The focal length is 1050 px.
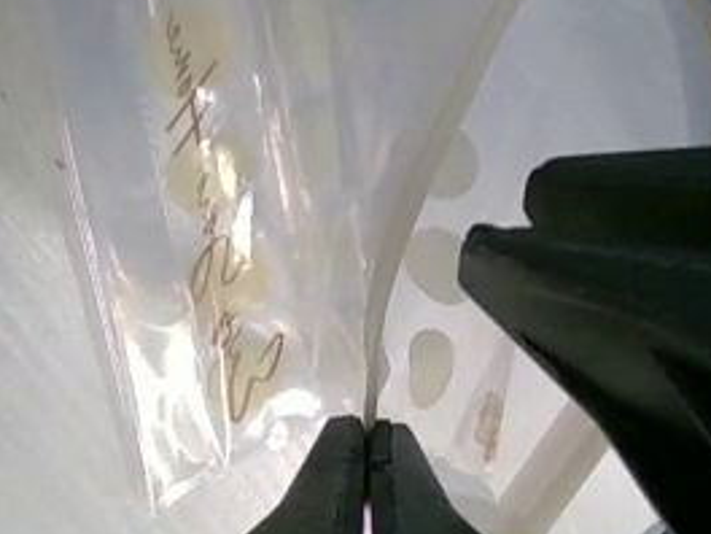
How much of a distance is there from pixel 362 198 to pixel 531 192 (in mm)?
88

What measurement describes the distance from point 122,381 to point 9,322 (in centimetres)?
2.8

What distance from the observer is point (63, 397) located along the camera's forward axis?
216mm

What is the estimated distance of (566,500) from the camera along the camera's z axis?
0.317m

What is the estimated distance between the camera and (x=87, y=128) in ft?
0.655

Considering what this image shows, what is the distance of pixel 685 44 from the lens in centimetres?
27.1

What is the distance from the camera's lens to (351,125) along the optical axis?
0.743 feet

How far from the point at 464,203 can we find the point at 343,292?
0.125ft

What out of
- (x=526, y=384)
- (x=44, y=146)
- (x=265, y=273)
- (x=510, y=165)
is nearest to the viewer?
(x=44, y=146)

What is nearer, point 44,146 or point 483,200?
point 44,146

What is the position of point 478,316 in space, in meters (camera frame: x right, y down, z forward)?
(0.032, 0.013, 0.272)

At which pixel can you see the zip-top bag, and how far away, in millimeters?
[227,60], 209 millimeters

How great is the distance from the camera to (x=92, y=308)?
21.3 centimetres

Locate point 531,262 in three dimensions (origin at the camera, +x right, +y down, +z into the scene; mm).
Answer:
(21, 0, 127)

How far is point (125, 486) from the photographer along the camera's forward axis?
23.1cm

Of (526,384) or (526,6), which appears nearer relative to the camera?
(526,6)

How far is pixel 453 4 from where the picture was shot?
23.0cm

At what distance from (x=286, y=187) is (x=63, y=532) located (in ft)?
0.292
